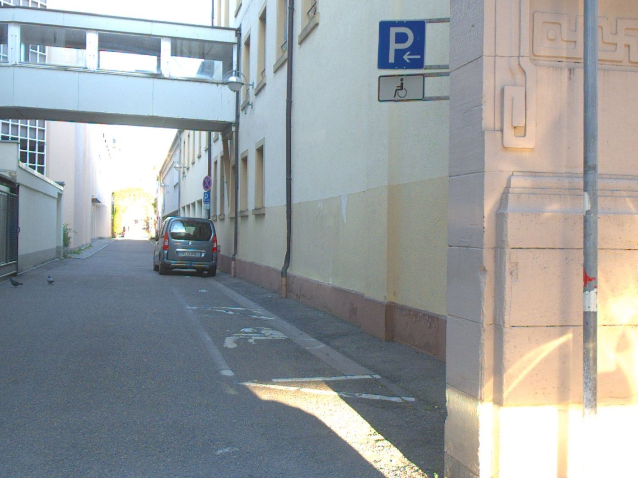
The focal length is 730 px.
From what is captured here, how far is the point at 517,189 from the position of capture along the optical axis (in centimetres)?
347

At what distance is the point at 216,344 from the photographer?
8.16 metres

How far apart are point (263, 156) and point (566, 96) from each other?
50.3 ft

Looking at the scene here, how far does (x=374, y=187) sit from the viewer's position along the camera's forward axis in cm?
908

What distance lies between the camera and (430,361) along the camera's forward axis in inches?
279

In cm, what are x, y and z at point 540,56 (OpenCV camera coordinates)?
(105, -83, 348)

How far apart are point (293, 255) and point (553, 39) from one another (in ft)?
35.6

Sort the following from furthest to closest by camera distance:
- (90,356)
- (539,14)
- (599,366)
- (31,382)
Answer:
(90,356) → (31,382) → (539,14) → (599,366)

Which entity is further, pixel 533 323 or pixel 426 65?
pixel 426 65

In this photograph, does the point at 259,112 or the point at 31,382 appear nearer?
the point at 31,382

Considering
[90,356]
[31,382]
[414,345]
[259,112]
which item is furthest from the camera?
[259,112]

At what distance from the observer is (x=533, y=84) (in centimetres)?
349

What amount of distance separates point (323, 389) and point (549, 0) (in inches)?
139

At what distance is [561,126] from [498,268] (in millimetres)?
726

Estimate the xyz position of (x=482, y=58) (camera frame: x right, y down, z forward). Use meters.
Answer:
(0.80, -0.84, 3.57)

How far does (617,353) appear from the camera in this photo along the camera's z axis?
11.5 feet

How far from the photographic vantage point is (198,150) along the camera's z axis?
36.3m

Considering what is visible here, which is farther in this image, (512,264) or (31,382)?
(31,382)

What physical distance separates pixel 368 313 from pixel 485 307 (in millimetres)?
5646

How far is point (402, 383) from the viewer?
20.5ft

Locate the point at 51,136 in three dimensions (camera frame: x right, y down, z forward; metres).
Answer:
(-13.69, -4.98, 36.90)

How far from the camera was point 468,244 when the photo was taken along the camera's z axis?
3.71m

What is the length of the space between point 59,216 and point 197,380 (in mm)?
27402
